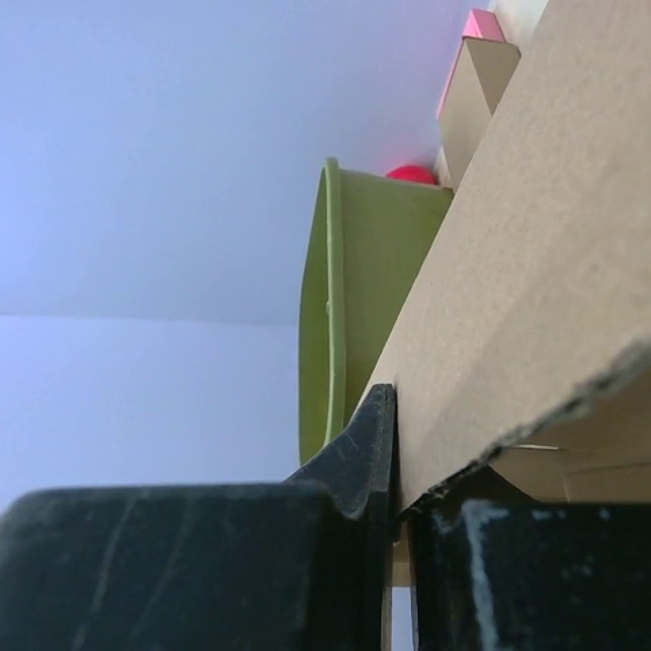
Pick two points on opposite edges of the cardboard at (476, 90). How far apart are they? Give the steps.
Physical span ≈ 12.3 cm
Opposite edges: (449, 175), (493, 41)
Span in the image = √((493 − 449)² + (175 − 41)²) = 141 px
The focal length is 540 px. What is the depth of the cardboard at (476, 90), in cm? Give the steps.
Distance from the camera = focal length × physical span / span in the image = 540 × 12.3 / 141 = 47.1 cm
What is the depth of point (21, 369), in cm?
84.2
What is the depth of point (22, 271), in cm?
79.5
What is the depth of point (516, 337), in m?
0.077
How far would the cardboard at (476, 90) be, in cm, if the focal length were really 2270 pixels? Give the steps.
Distance from the camera = focal length × physical span / span in the image = 2270 × 12.3 / 141 = 198.0 cm
